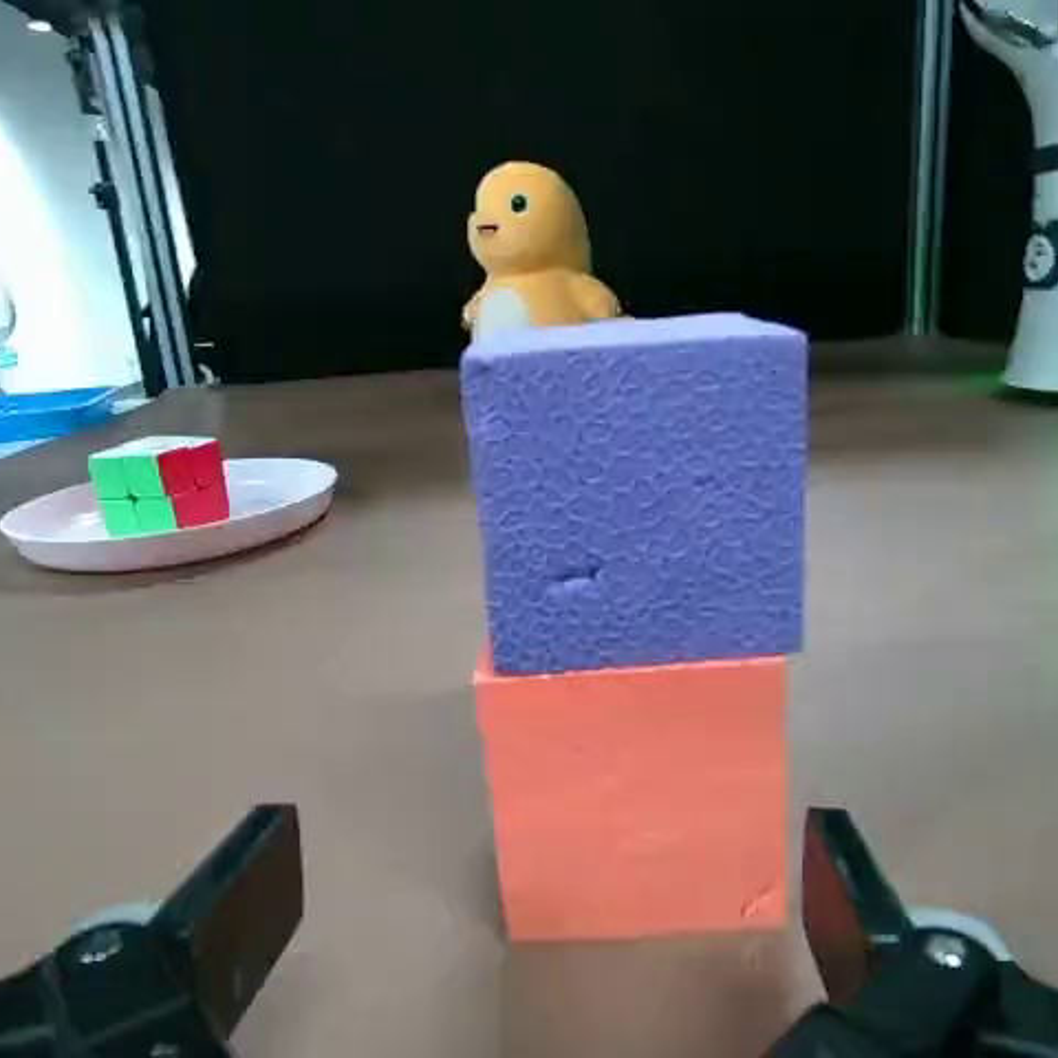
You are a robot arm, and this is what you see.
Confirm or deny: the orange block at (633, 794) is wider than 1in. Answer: yes
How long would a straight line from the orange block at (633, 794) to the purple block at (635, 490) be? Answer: 2.5in
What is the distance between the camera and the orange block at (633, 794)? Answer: 6.7in
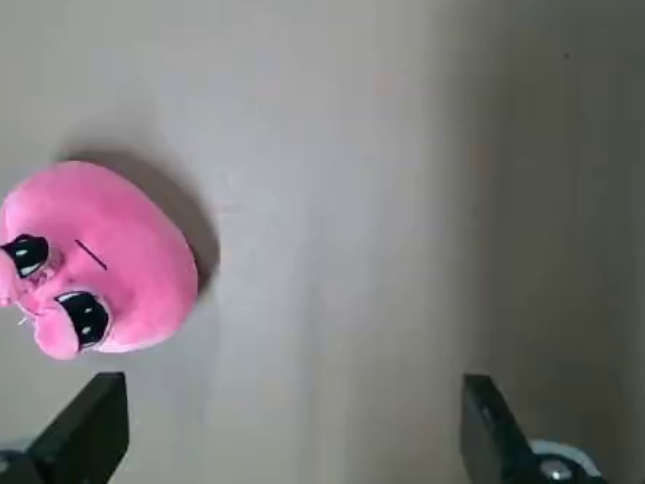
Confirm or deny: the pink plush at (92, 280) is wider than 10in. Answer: no
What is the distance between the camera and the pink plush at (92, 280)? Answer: 18.5in
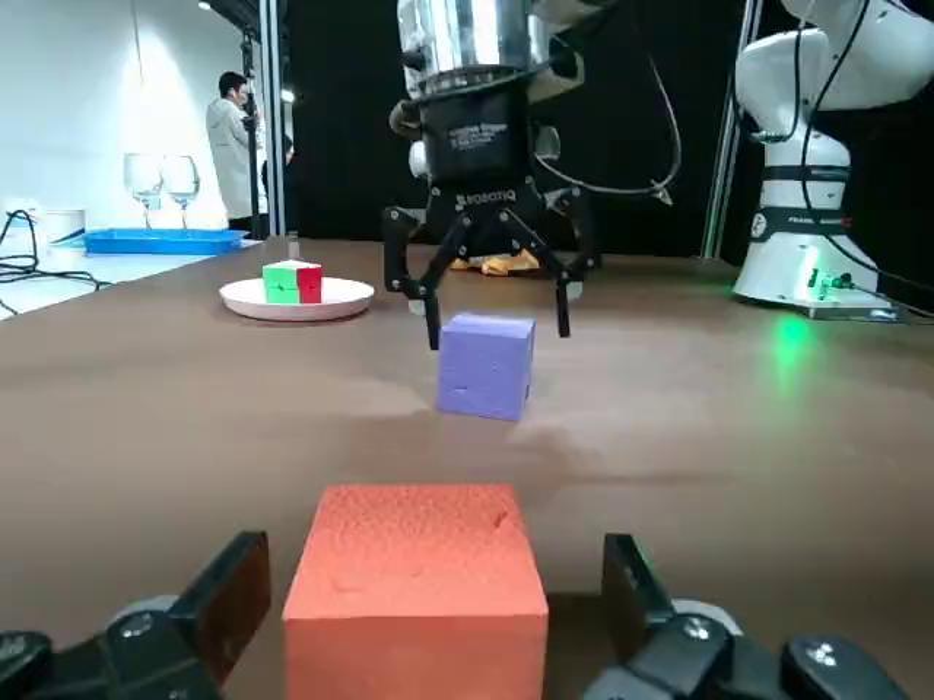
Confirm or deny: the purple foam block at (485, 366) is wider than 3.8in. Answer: no
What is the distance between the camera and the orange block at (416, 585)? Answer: 5.4in
